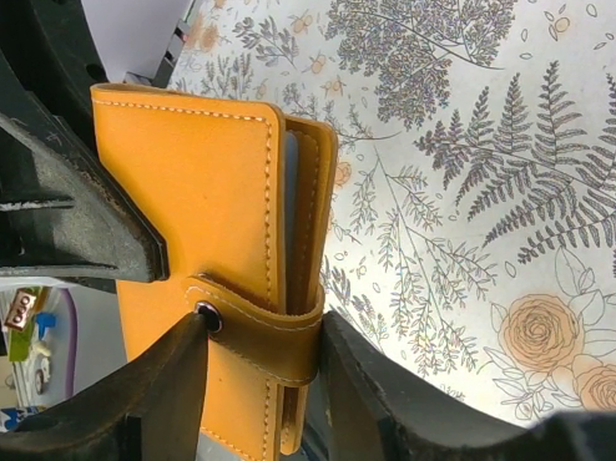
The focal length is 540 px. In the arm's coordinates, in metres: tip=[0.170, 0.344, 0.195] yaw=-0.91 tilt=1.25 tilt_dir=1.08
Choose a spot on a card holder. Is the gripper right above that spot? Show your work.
Card holder: at (231, 194)
Spot straight below the gripper: (556, 335)
Error right in the image ≈ 0.013 m, ignoring height (the point only appears left of the landing spot because of the viewpoint)
Error up in the image ≈ 0.030 m
Image right, in the arm's axes = (cos(yaw), sin(yaw)) = (cos(-0.91), sin(-0.91)) = (0.614, -0.790)
Image up, in the arm's axes = (-sin(yaw), cos(yaw)) = (0.790, 0.614)
Move = error right · image right + error up · image up = 0.013 · (0.614, -0.790) + 0.030 · (0.790, 0.614) = (0.032, 0.008) m
New position = tip + move = (0.170, 0.344) + (0.032, 0.008) = (0.202, 0.352) m
Distance to move = √(0.032² + 0.008²) = 0.033 m
Lined up (within 0.02 m)? 0.033 ≥ 0.02, so no
